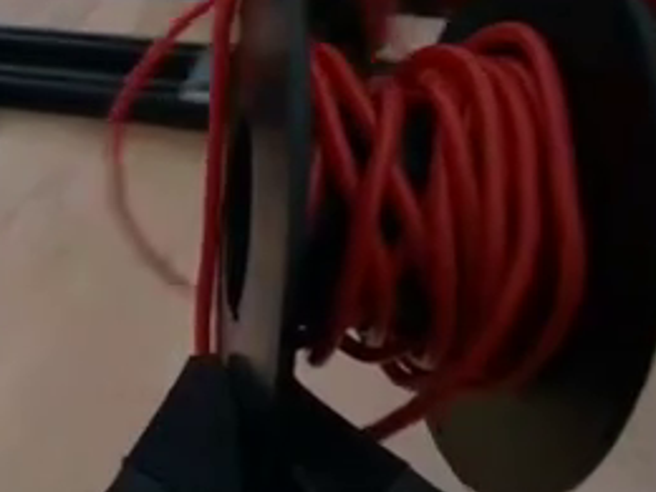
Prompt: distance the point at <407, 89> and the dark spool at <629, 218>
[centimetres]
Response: 2.8

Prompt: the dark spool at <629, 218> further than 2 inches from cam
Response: yes

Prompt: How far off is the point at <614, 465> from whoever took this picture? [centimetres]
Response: 33.6

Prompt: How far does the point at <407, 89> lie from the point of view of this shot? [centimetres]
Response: 9.8

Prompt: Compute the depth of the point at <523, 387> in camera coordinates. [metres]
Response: 0.100

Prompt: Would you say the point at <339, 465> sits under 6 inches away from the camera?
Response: yes

